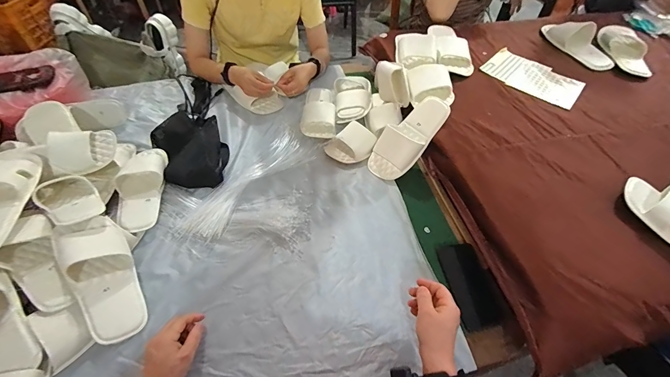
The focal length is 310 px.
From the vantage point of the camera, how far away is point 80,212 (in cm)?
60.1

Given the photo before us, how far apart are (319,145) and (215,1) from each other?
589 mm

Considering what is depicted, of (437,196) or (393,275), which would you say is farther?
(437,196)

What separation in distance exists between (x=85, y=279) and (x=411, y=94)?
0.801m

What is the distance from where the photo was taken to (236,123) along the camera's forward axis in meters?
0.895

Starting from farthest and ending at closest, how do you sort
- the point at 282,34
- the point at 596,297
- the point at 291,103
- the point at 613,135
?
the point at 282,34
the point at 291,103
the point at 613,135
the point at 596,297

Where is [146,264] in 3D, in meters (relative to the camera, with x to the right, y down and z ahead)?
(-0.378, 0.151, 0.629)

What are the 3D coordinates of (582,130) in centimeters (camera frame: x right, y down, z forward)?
(59.3, -14.0, 75.4)

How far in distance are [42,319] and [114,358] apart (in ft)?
0.437

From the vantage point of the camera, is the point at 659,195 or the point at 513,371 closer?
the point at 659,195

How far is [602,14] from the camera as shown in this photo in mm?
1157

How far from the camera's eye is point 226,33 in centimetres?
105.5

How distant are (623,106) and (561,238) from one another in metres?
0.552

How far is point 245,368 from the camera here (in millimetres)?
524

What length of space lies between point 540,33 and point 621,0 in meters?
0.397

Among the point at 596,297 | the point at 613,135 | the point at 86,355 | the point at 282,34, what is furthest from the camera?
the point at 282,34

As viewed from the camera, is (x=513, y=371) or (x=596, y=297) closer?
(x=596, y=297)

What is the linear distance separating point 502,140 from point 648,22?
0.977 meters

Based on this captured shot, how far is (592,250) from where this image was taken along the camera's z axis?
1.728ft

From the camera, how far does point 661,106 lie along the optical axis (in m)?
0.826

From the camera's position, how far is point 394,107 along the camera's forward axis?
83.4 cm

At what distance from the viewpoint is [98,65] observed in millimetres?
1245

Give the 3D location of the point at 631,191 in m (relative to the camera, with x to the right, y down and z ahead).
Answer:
(0.572, 0.005, 0.607)
